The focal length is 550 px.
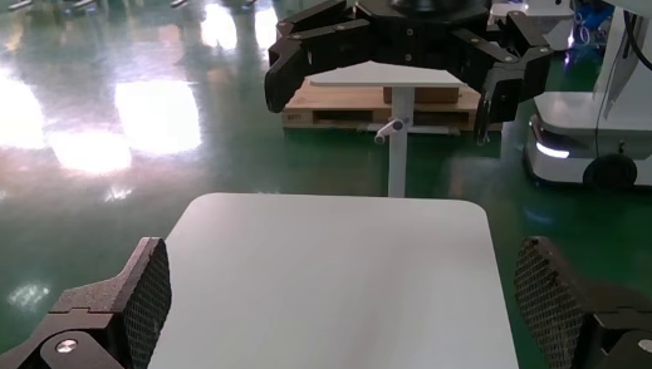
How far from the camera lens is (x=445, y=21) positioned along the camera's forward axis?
12.10 inches

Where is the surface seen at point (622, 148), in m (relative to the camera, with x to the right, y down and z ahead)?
(1.090, -0.128, 2.078)

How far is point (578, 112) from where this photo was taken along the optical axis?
2177 mm

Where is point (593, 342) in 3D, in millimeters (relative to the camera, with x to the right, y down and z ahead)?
(57, 34, 117)

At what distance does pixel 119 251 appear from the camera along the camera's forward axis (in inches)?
76.89

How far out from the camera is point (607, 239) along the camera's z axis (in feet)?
6.20

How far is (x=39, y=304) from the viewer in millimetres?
1715

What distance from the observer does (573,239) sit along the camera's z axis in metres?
1.88

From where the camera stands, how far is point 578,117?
2.14 metres

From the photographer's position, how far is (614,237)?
1901mm

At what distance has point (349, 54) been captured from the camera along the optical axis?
318 mm

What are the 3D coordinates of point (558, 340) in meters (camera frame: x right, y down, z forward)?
(0.054, 0.037, 0.128)
